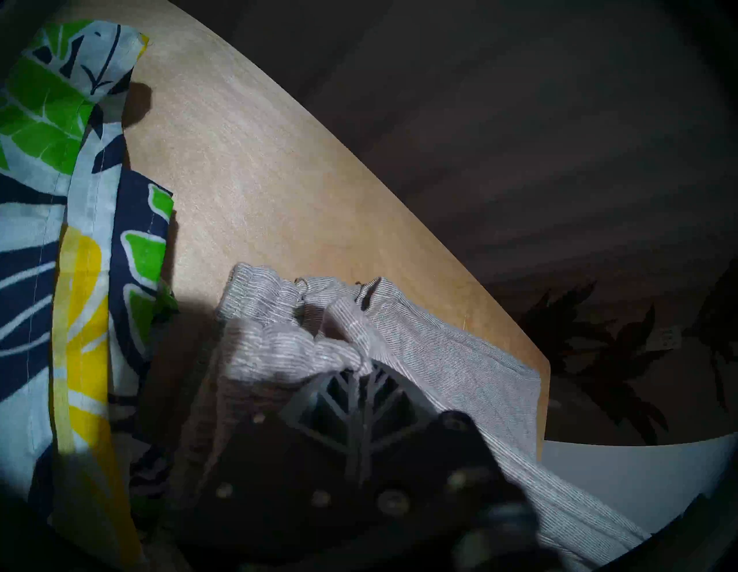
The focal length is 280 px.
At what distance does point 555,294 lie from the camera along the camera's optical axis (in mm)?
1034

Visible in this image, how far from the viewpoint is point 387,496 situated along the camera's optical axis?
5.2cm

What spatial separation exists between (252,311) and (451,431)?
13.2 centimetres

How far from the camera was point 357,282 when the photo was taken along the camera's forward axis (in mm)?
236

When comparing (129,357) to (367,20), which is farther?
(367,20)

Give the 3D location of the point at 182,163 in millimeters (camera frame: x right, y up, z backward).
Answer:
(-113, 75, -160)

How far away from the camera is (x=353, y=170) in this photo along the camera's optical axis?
25.4cm

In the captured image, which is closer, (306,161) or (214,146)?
(214,146)

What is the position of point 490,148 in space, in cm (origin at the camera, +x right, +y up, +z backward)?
(34.0, 36.3, -70.9)

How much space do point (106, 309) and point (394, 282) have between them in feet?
0.716

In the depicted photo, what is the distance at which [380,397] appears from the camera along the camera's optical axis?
106mm

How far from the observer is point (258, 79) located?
0.203m

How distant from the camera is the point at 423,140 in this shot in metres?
0.761

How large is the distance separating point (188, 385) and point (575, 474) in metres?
0.808

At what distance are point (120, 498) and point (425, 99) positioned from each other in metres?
0.833

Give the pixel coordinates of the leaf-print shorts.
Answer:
[79,239]

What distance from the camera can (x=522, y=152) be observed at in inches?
26.84
